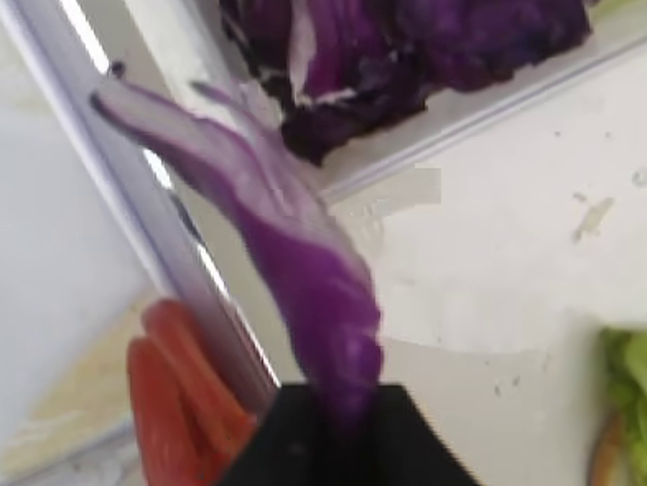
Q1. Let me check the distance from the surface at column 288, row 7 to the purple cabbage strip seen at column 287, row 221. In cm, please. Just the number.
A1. 10.6

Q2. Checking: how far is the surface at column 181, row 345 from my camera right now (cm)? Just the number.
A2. 19.7

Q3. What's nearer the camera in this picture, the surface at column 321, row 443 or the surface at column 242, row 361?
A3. surface at column 321, row 443

